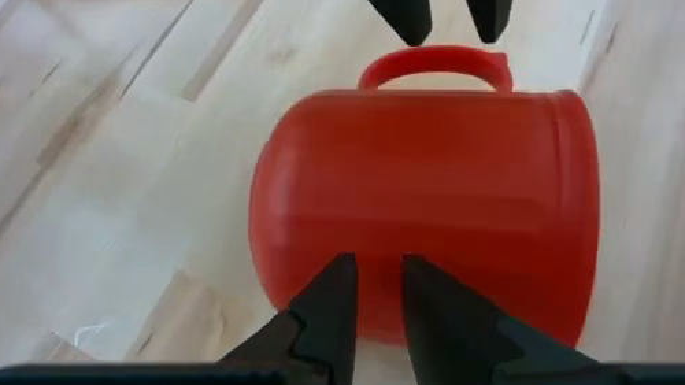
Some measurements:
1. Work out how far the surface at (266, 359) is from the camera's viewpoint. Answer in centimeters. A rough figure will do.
approximately 6 cm
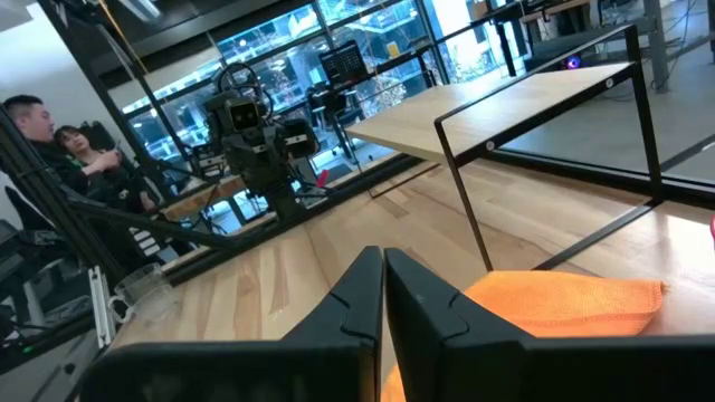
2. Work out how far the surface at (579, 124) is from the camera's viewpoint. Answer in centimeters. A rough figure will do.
approximately 280 cm
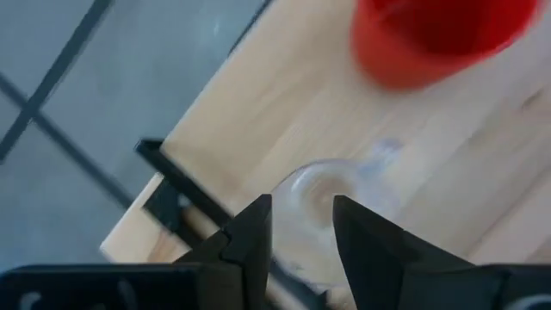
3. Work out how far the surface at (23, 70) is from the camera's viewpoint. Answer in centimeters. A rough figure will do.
approximately 140 cm
